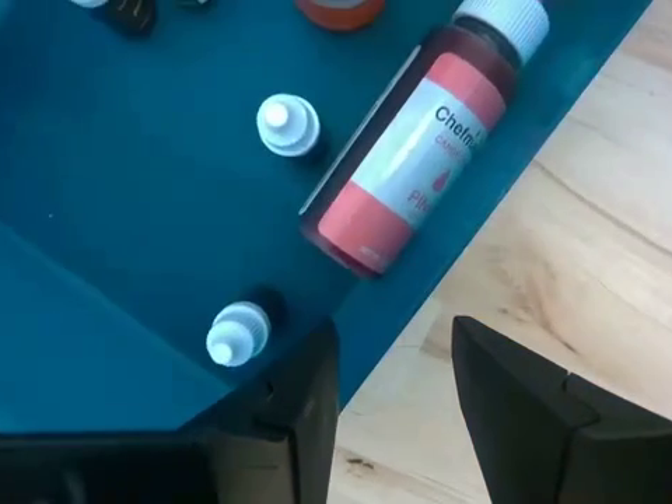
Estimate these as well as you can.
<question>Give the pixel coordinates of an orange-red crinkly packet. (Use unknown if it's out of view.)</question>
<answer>unknown</answer>
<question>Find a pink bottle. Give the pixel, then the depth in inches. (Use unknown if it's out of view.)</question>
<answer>[410, 151], 5.3 inches</answer>
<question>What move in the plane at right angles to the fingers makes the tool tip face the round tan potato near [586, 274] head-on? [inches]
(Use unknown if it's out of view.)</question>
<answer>unknown</answer>
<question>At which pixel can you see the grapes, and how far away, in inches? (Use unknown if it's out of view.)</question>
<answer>unknown</answer>
